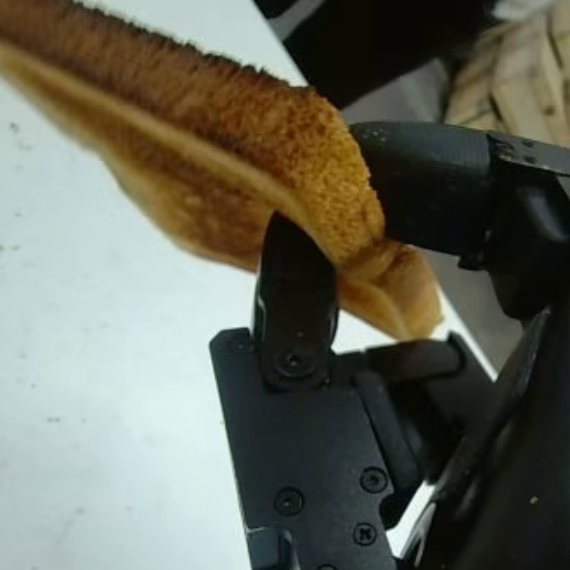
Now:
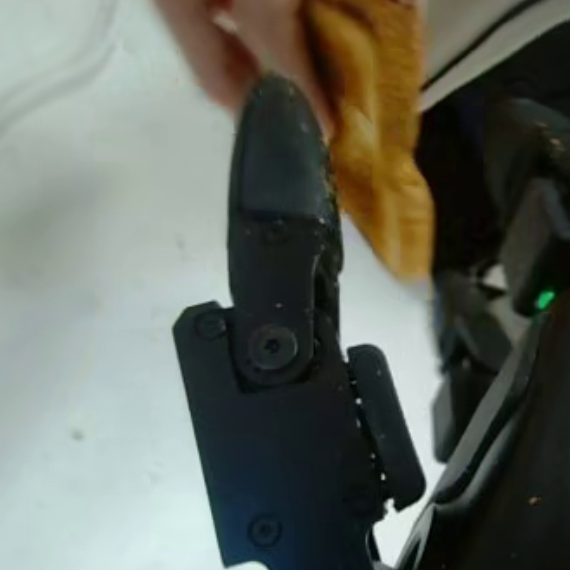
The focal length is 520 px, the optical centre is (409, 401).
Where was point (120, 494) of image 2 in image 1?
[15, 446]
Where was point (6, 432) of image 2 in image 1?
out of view
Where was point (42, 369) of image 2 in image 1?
out of view
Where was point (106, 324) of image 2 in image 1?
out of view
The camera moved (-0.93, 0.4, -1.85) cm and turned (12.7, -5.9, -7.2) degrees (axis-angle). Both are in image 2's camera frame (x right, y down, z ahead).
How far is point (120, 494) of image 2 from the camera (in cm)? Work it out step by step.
In image 1: (15, 446)
Lens distortion: small
Without the rotation = (15, 446) rotated by (-12.7, 5.9, 7.2) degrees = (73, 513)
Disparity in x = 73 - 120 = -47 px
Pixels from centre = 73 - 409 = -336 px
Depth = (focal length * move right - pixels from centre * move ahead) / disparity = (520 * (-0.93) - (-336) * (-1.85)) / (-47) = (-483.6 - 621.6) / (-47) = -1105.2 / (-47) = 23.5 cm
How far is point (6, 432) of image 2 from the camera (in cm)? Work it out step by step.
In image 1: out of view, so can't triangulate
Estimated depth ≈ 19.9 cm
